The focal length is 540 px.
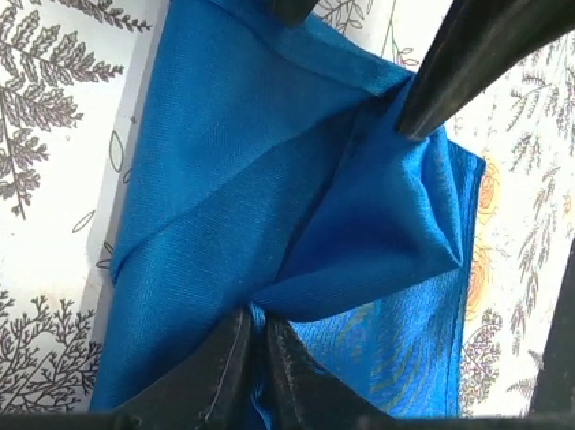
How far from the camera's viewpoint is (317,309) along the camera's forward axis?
127 millimetres

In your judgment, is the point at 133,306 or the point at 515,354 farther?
the point at 515,354

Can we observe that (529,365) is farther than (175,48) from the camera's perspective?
Yes

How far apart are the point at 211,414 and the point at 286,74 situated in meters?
0.10

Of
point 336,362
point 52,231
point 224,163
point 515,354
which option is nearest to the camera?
point 52,231

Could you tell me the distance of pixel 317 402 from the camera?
8.2 cm

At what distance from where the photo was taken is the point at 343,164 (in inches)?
6.29

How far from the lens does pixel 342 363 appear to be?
0.18m

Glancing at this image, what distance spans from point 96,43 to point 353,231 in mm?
73

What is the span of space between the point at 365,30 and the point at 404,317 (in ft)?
0.34

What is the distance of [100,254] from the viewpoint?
0.405 ft

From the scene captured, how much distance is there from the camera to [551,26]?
11.5 centimetres

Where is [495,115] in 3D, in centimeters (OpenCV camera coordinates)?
(9.2, -4.4, 24.5)

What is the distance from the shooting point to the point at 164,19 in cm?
13.1

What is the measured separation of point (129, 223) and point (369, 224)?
0.06m

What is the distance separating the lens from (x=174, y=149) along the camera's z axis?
0.413 feet

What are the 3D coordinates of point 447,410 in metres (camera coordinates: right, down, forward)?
(0.067, 0.082, 0.222)

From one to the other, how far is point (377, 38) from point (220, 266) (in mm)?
99

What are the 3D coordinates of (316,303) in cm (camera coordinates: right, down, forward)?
(0.7, 2.1, 12.6)

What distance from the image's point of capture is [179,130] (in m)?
0.13

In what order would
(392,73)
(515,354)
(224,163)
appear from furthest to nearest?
(515,354)
(392,73)
(224,163)

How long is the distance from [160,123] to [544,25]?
0.275ft
